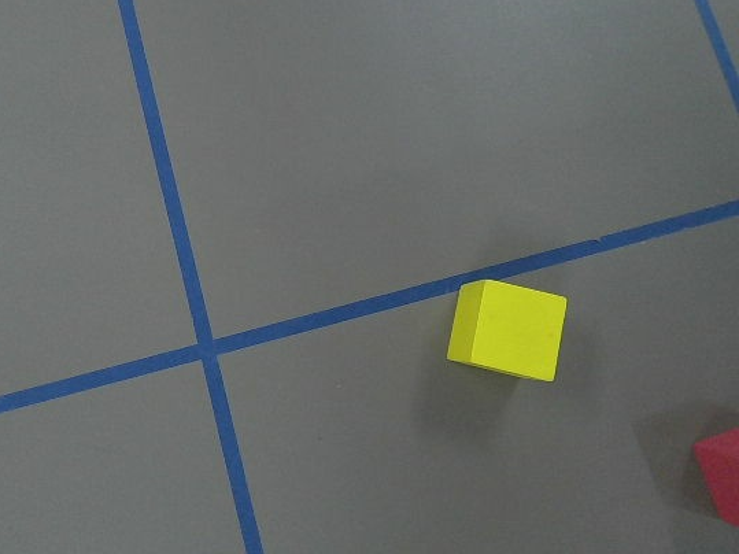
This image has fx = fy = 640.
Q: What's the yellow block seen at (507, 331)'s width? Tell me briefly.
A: I'd estimate 63 millimetres.
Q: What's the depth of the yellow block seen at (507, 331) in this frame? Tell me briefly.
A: The yellow block seen at (507, 331) sits about 364 millimetres away.
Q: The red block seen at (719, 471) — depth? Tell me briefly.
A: Looks like 389 millimetres.
